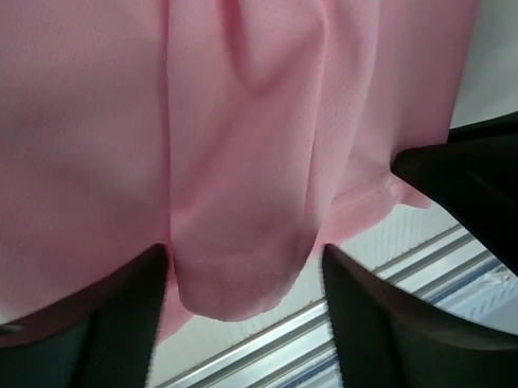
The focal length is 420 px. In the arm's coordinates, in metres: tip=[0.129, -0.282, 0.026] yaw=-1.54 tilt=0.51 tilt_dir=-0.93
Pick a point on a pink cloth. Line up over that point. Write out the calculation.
Pink cloth: pixel (213, 100)
Spot straight below the gripper: (242, 250)
Gap right in the picture ≈ -0.003 m
Gap up in the picture ≈ 0.051 m
Picture right, in the arm's axes = (cos(yaw), sin(yaw)) = (cos(-1.54), sin(-1.54)) = (0.031, -1.000)
Picture up, in the arm's axes = (-sin(yaw), cos(yaw)) = (1.000, 0.031)
Move = gap right × picture right + gap up × picture up = -0.003 × (0.031, -1.000) + 0.051 × (1.000, 0.031) = (0.051, 0.005) m
Target = tip + move = (0.129, -0.282) + (0.051, 0.005) = (0.180, -0.277) m
Length of the move = √(0.051² + 0.005²) = 0.051 m
Lined up before the move (within 0.02 m)? 0.051 ≥ 0.02, so no
